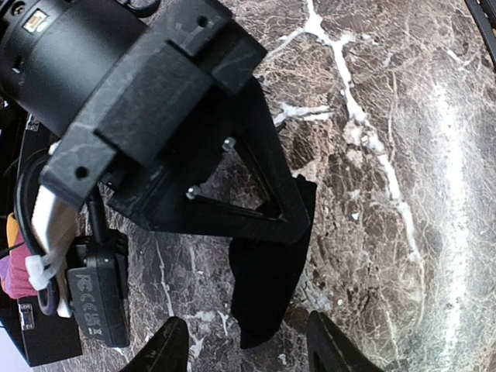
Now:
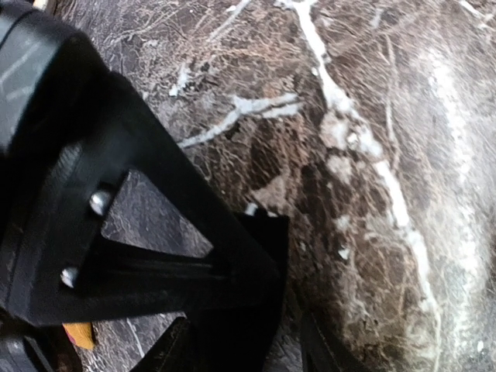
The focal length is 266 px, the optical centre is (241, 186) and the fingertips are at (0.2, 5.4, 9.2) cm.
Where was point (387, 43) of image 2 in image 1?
[392, 77]
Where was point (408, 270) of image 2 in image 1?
[400, 229]
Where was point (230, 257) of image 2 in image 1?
[285, 201]
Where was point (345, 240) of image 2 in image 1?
[356, 206]
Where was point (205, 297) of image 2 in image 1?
[266, 230]
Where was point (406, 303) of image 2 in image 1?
[398, 254]
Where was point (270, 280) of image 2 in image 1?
[305, 224]
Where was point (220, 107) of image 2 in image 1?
[271, 109]
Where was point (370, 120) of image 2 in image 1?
[377, 128]
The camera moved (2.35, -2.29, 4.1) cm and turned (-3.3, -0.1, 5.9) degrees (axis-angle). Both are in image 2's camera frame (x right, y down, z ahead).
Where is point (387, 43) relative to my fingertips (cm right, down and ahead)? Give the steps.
Same point in image 1: (392, 77)
Lens distortion: too large to triangulate
Depth ≈ 8.2 cm
Right of the camera ≈ 5.7 cm
Down from the camera ≈ -5.6 cm
From the fingertips = (right, down, depth) - fingertips = (5.7, -5.6, 8.2) - (0.2, 5.4, 9.2) = (5.5, -11.0, -1.0) cm
Is that point where the fingertips would close? no
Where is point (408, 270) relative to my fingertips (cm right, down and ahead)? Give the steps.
Same point in image 1: (400, 229)
Lens distortion: too large to triangulate
Depth ≈ 7.8 cm
Right of the camera ≈ 5.9 cm
Down from the camera ≈ 2.9 cm
From the fingertips = (right, down, depth) - fingertips = (5.9, 2.9, 7.8) - (0.2, 5.4, 9.2) = (5.7, -2.5, -1.4) cm
Is that point where the fingertips would close? no
